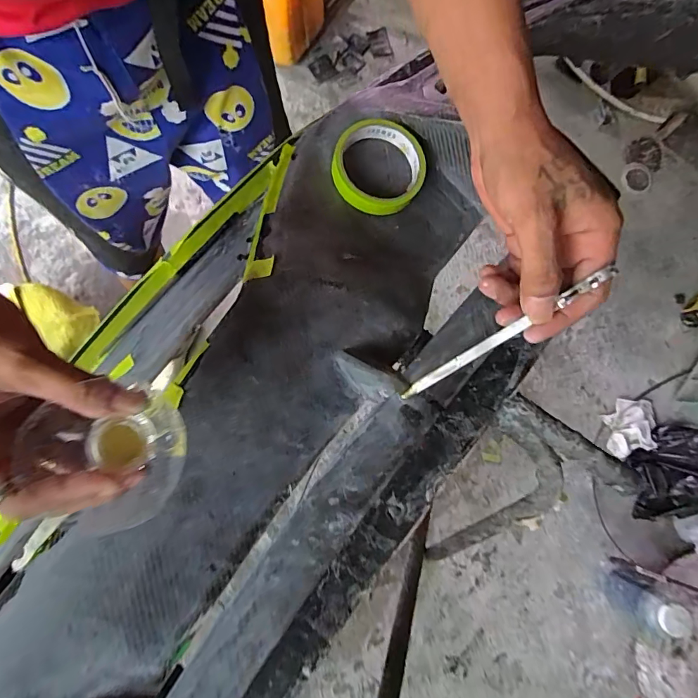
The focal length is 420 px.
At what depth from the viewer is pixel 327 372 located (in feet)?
1.164

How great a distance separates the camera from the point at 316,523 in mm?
324

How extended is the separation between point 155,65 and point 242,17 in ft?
0.366

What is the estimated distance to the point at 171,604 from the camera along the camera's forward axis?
327 millimetres

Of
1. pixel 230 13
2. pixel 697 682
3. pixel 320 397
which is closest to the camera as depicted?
pixel 320 397

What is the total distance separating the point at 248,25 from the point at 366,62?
1149mm

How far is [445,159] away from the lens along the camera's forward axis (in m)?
0.426

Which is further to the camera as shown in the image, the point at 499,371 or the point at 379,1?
the point at 379,1

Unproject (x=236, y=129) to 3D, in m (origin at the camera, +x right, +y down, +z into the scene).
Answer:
(-0.152, -0.299, 0.570)

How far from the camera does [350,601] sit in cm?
36.8

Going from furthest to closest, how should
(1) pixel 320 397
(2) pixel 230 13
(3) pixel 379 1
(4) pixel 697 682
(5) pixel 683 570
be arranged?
(3) pixel 379 1 > (5) pixel 683 570 > (4) pixel 697 682 > (2) pixel 230 13 > (1) pixel 320 397

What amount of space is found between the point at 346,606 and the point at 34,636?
23.4 cm

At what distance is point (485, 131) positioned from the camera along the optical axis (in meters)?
0.262

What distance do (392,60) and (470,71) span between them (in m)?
1.468

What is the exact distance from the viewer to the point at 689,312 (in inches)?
49.69

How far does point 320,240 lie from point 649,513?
1.226m

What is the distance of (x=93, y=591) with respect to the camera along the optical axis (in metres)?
0.308

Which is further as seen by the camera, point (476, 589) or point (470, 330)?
point (476, 589)

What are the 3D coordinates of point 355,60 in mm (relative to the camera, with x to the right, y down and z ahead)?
(23, -985, 1435)

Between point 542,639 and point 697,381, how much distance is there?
807 millimetres

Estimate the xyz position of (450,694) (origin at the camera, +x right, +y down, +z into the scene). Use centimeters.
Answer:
(25.1, 85.5, 103.7)

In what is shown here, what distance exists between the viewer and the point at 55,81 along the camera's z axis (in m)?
0.425

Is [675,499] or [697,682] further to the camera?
[675,499]
